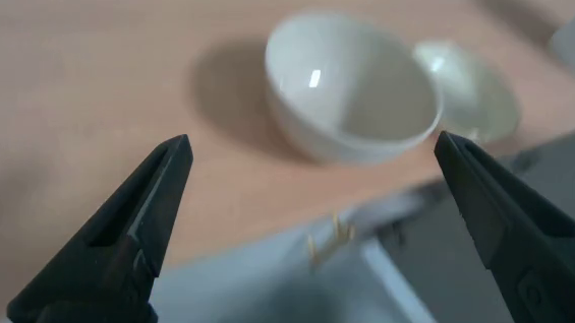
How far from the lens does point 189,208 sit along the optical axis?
218mm

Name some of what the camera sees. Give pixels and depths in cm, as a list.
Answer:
- deep bowl [351,86]: 31.7 cm
- cream bowl [472,89]: 40.6 cm

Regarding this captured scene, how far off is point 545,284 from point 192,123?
23.5 cm

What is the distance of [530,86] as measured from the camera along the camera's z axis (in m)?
0.461

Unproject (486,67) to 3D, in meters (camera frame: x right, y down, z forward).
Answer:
(0.248, -0.117, 0.405)

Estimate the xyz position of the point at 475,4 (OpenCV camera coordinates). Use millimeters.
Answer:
(343, -287, 591)

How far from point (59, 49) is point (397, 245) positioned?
33.92 inches

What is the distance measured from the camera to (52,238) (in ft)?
0.605

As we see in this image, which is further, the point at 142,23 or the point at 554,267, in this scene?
the point at 142,23

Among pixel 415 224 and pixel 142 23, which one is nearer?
pixel 142 23

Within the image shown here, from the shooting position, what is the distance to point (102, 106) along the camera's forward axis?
0.801 ft

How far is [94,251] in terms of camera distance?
0.075m

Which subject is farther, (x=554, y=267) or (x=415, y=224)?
(x=415, y=224)

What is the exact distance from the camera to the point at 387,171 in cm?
29.2

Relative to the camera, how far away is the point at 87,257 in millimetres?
73

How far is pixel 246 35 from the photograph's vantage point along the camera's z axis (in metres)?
0.342

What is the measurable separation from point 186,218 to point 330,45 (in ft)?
0.636
